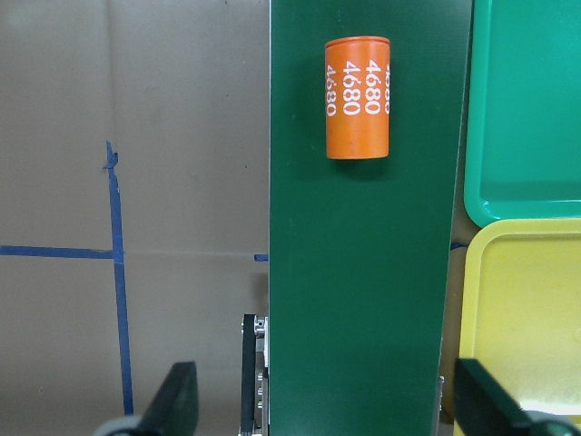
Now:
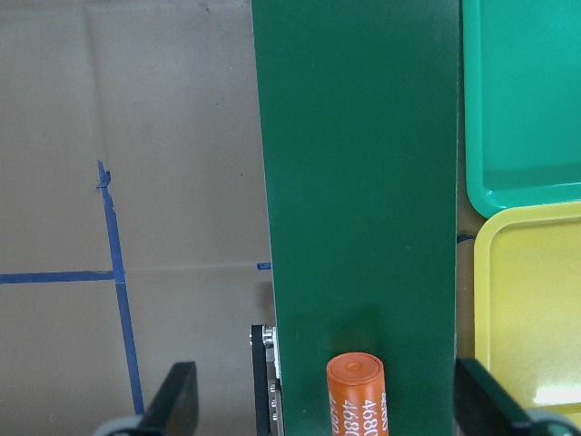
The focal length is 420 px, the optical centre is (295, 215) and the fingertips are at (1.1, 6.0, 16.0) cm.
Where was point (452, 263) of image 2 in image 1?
[444, 269]
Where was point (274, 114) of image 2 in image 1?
[284, 110]
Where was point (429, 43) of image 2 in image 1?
[438, 53]
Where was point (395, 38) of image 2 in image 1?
[405, 46]
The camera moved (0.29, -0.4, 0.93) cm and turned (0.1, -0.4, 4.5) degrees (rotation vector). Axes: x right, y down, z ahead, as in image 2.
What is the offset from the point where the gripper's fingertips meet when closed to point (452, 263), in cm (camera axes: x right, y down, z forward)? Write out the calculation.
Match in image 1: (444, 269)
Lens distortion: small
Corrected for the turn = (444, 269) rotated by (-0.1, 0.4, -4.5) degrees = (451, 258)
Parallax in y = 258 - 263 = -5 px, too small to triangulate
Estimated depth ~ 33.6 cm
Right of the camera = (x - centre x) * depth / focal length = (452 - 295) * 33.6 / 420 = 12.6 cm
Down from the camera = (y - centre y) * depth / focal length = (263 - 215) * 33.6 / 420 = 3.8 cm
From the fingertips = (right, down, depth) - fingertips = (12.6, 3.8, 33.6) - (1.1, 6.0, 16.0) = (11.5, -2.2, 17.6) cm
Between the fingers? no
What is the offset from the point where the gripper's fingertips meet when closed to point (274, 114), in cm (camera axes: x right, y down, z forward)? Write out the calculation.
Match in image 1: (284, 110)
Lens distortion: small
Corrected for the turn = (284, 110) rotated by (-0.1, 0.4, -4.5) degrees = (279, 112)
Parallax in x = 279 - 274 = 5 px, too small to triangulate
Estimated depth ~ 31.3 cm
Right of the camera = (x - centre x) * depth / focal length = (274 - 295) * 31.3 / 420 = -1.6 cm
Down from the camera = (y - centre y) * depth / focal length = (114 - 215) * 31.3 / 420 = -7.5 cm
From the fingertips = (right, down, depth) - fingertips = (-1.6, -7.5, 31.3) - (1.1, 6.0, 16.0) = (-2.7, -13.5, 15.3) cm
Between the fingers? no
